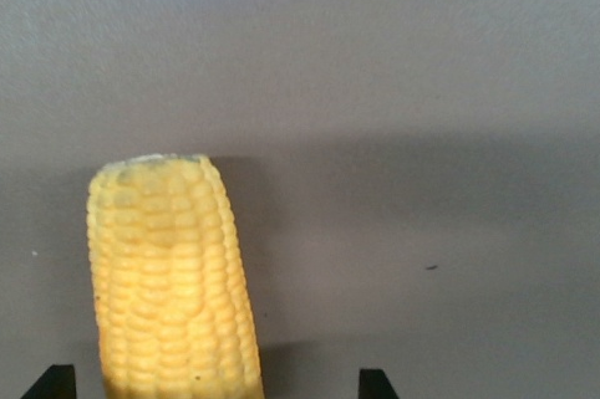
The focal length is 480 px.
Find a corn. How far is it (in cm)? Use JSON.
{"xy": [177, 333], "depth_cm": 12.3}
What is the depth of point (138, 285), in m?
0.122
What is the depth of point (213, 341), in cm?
12.5
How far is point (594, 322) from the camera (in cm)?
16.8
